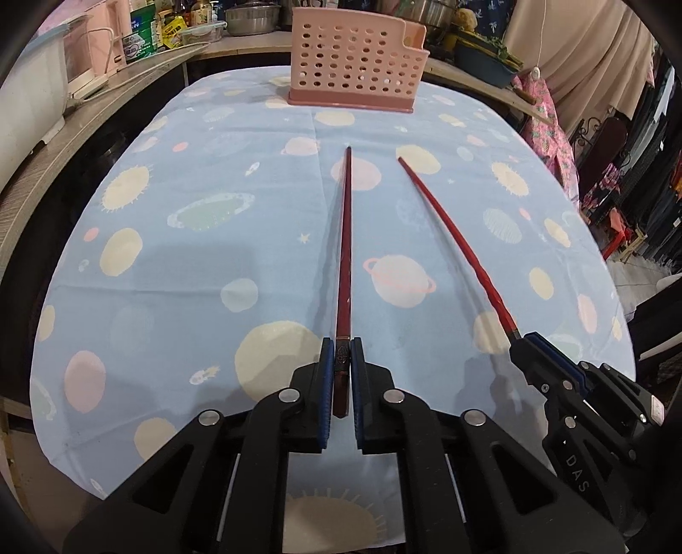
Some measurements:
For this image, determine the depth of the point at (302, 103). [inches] 11.8 in
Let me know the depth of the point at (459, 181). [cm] 25.0 cm
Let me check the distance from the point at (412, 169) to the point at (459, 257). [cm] 10.9 cm
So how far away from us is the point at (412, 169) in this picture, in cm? 24.6 cm
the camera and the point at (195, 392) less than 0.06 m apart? nope
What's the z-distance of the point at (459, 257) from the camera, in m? 0.196 m
